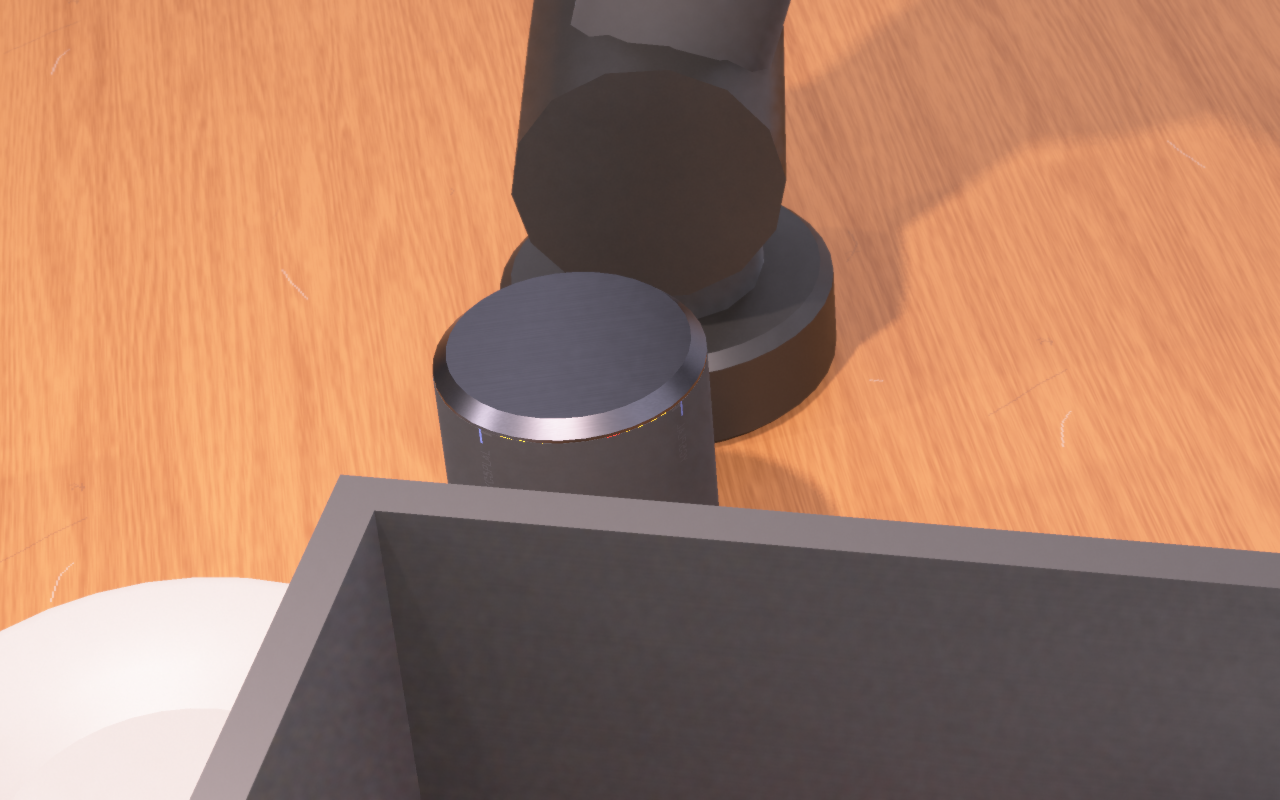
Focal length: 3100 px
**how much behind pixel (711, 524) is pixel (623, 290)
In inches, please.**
10.0 in

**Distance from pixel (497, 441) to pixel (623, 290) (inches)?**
2.5 in

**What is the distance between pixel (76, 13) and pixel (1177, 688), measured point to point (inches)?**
28.9 in

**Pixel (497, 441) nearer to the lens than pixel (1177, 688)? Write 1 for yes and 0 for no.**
0

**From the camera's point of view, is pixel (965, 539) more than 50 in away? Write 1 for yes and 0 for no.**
0

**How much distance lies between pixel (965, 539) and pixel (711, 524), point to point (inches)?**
1.9 in

